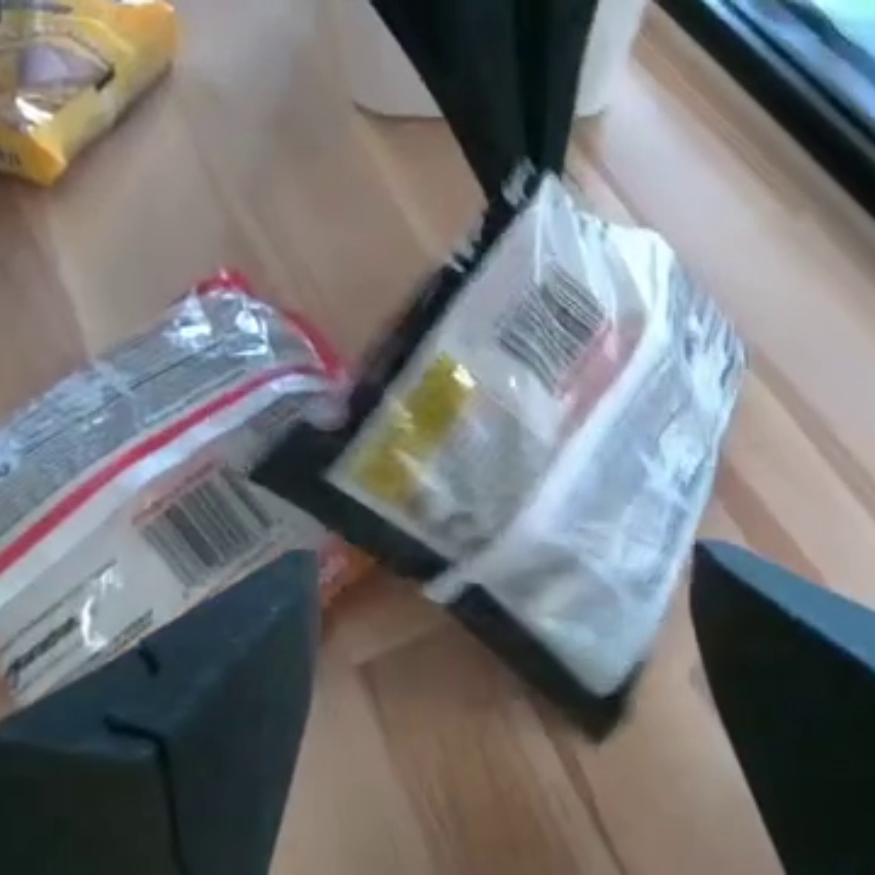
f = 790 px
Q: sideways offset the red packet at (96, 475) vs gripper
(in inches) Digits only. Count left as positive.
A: +4.2
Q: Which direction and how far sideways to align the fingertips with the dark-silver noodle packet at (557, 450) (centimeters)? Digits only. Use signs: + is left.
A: -2.1
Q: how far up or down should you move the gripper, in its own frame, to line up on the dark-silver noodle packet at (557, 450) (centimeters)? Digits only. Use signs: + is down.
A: +2.2
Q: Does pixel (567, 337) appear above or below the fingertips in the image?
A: above
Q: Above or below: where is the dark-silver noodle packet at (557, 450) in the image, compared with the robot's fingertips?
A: above
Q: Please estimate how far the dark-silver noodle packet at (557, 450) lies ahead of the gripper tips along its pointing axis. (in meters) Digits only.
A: 0.102
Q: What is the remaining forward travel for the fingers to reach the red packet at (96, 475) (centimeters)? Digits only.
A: 10.7
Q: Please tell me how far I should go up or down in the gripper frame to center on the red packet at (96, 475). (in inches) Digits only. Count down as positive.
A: +1.2
